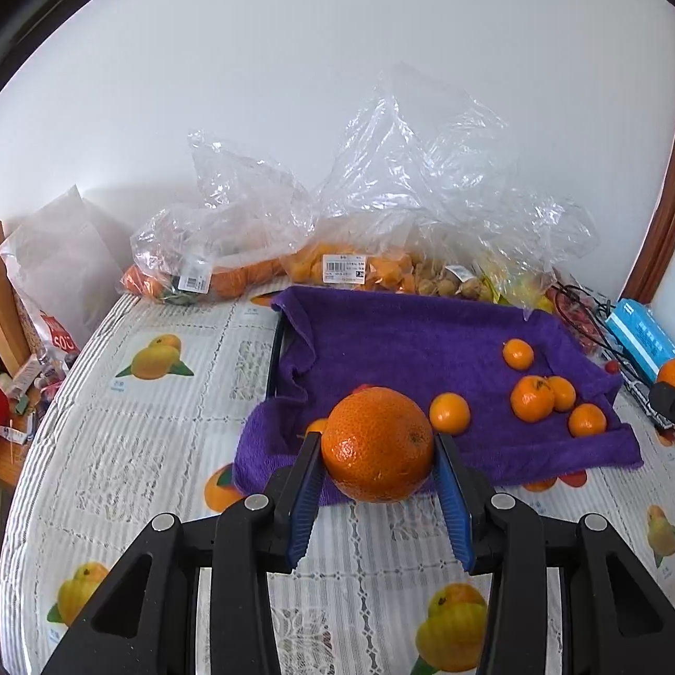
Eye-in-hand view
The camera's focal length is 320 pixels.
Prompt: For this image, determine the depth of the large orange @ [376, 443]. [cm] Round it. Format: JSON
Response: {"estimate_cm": 10}

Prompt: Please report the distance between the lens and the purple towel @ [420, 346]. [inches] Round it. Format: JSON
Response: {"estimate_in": 13}

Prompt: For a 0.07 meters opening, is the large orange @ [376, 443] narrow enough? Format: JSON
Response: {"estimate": true}

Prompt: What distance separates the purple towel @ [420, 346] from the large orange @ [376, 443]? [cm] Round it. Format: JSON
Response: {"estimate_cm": 25}

